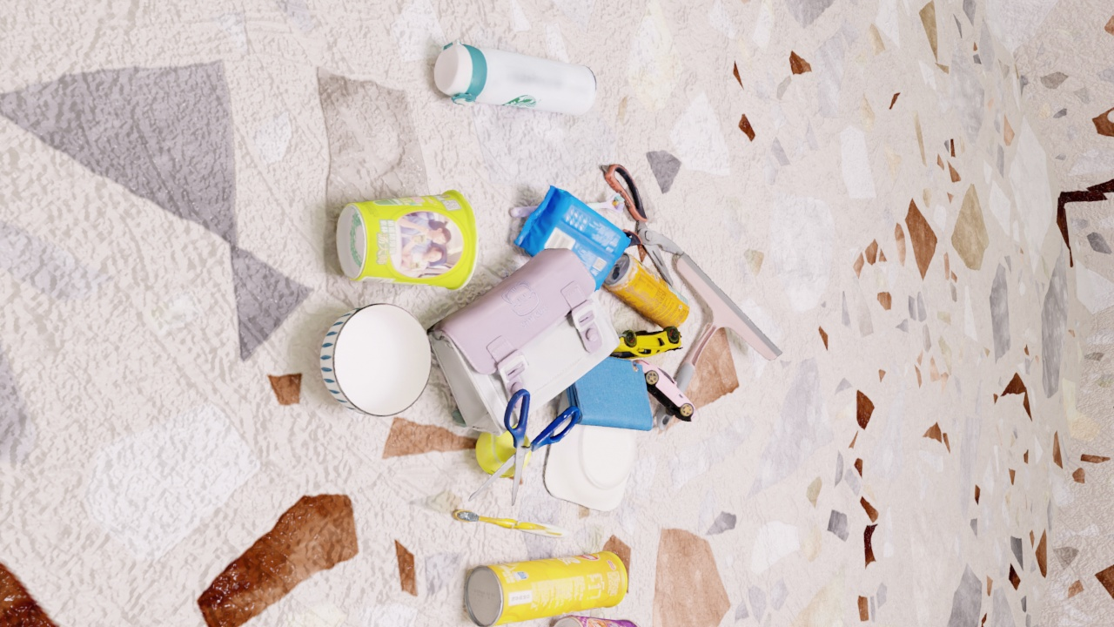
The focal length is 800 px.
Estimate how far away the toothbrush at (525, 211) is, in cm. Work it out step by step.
Edge pixels: (509, 209), (624, 202)
Physical size across the line of sight ≈ 15.4 cm
Size in pixels = √((624 - 509)² + (209 - 202)²) = 115 px
Distance = focal length · physical size / size in pixels = 800 · 15.4 / 115 = 107.1 cm
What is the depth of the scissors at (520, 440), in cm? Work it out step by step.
Edge pixels: (517, 390), (472, 499)
Physical size across the line of sight ≈ 13.3 cm
Size in pixels = √((517 - 472)² + (499 - 390)²) = 118 px
Distance = focal length · physical size / size in pixels = 800 · 13.3 / 118 = 90.2 cm
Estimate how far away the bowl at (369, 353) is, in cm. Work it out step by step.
Edge pixels: (376, 303), (376, 416)
Physical size across the line of sight ≈ 11.8 cm
Size in pixels = 416 - 303 = 113 px
Distance = focal length · physical size / size in pixels = 800 · 11.8 / 113 = 83.5 cm
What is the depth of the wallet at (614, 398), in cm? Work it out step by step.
Edge pixels: (566, 393), (648, 394)
Physical size across the line of sight ≈ 11.0 cm
Size in pixels = √((648 - 566)² + (394 - 393)²) = 82 px
Distance = focal length · physical size / size in pixels = 800 · 11.0 / 82 = 107.3 cm
